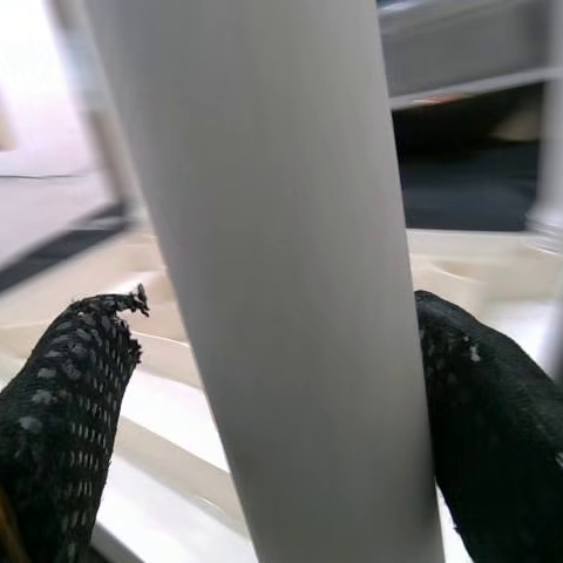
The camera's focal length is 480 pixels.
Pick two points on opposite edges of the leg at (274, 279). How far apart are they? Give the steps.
Actual span ≈ 3.3 cm
Edges: (176, 293), (409, 261)
Span in the image = √((409 − 176)² + (293 − 261)²) = 235 px
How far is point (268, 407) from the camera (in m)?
0.066
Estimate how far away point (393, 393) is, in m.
0.066
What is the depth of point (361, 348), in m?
0.062
